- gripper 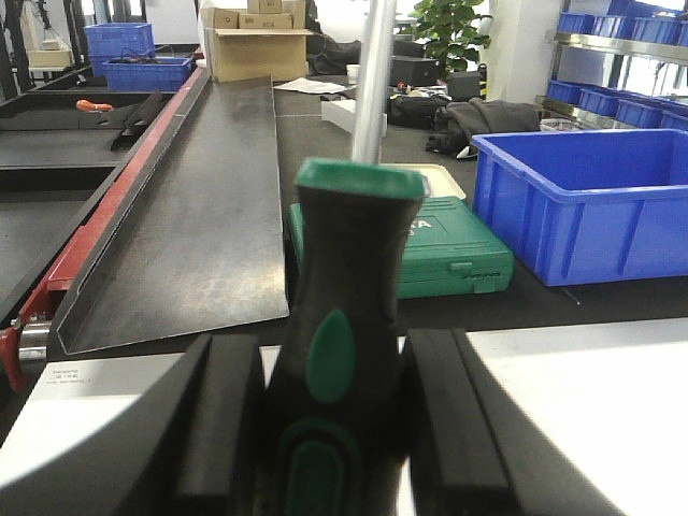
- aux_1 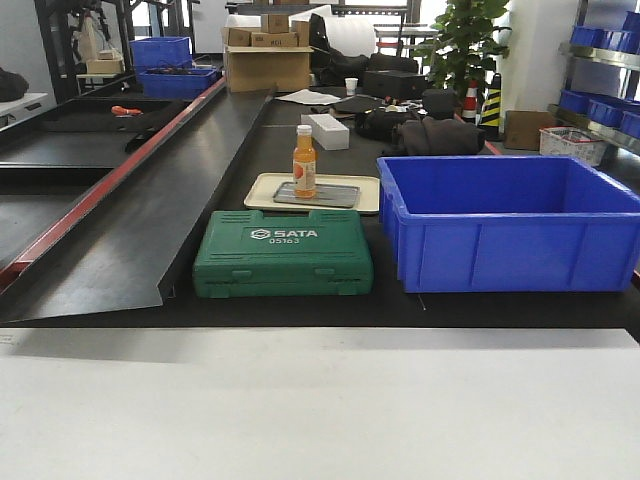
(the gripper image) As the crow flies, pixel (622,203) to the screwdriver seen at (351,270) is 83.9 cm.
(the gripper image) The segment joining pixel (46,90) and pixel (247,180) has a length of 194.5 cm.
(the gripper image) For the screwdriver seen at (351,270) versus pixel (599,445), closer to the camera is the screwdriver seen at (351,270).
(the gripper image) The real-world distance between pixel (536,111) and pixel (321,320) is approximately 160.2 cm.
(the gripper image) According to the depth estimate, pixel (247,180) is 124.3 cm from the camera.
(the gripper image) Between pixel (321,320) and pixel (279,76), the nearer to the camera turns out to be pixel (321,320).
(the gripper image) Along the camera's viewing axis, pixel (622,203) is 81.5 cm out.
